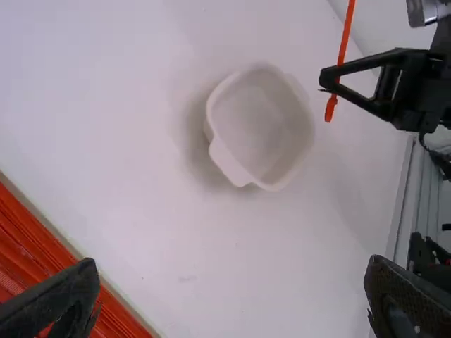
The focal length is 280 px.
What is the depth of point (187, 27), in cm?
38.2
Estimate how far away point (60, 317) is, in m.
0.07
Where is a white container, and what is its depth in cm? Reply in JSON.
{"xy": [258, 128], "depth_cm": 40.2}
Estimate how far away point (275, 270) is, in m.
0.34
